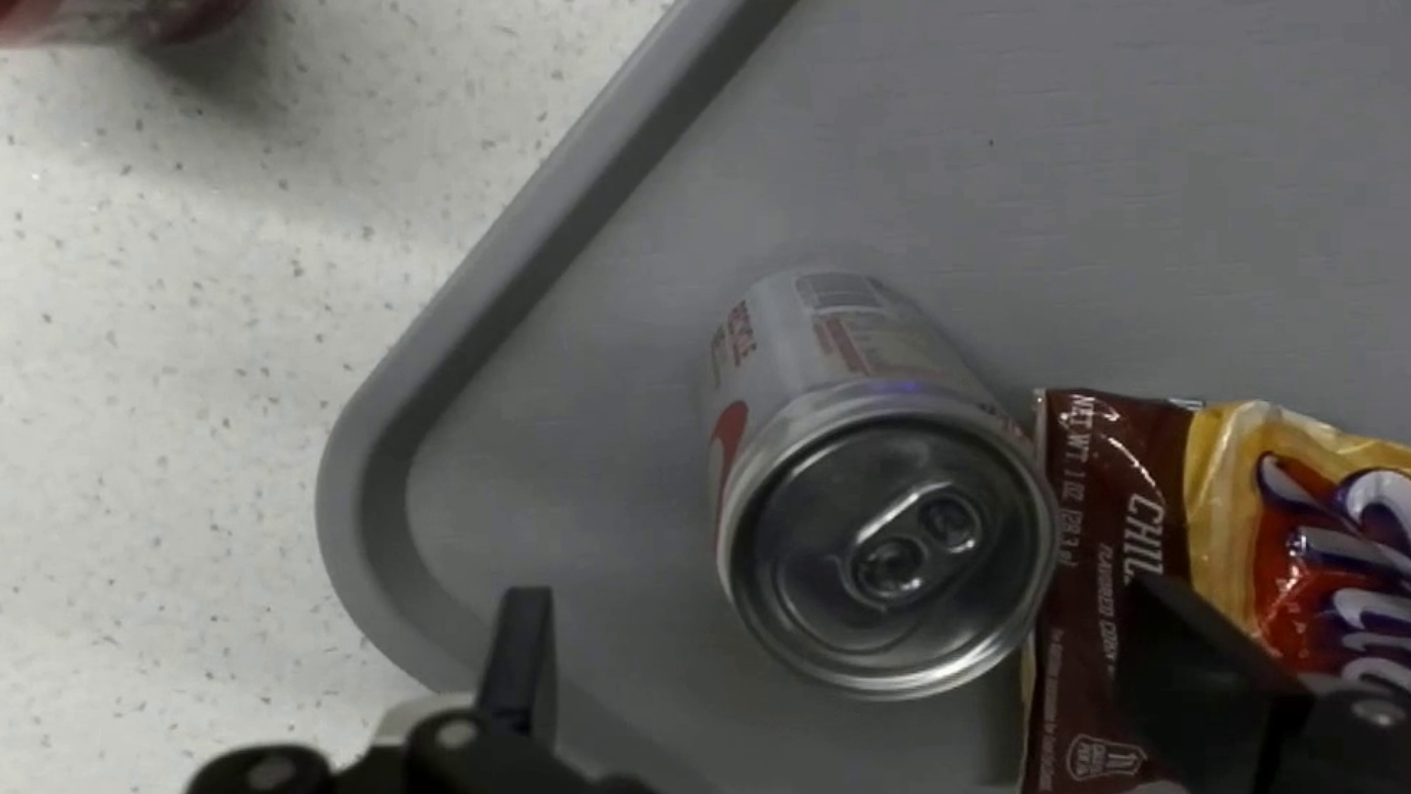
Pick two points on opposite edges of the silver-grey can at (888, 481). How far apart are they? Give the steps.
Actual size ≈ 5.3 cm
Opposite edges: (711, 495), (1041, 470)
Size in the image = √((1041 - 711)² + (495 - 470)²) = 331 px
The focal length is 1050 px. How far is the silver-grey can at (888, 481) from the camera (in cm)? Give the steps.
Distance from the camera = focal length · actual size / size in the image = 1050 · 5.3 / 331 = 16.8 cm
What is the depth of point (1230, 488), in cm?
24.9
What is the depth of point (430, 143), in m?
0.248
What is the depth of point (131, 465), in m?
0.282
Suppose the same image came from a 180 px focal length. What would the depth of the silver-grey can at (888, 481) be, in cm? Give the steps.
Distance from the camera = focal length · actual size / size in the image = 180 · 5.3 / 331 = 2.9 cm
